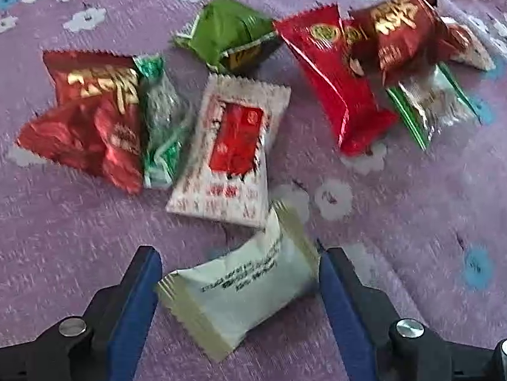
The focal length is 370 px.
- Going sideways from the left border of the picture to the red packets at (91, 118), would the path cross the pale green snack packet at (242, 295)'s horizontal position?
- no
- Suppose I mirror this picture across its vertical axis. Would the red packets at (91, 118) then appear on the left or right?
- right
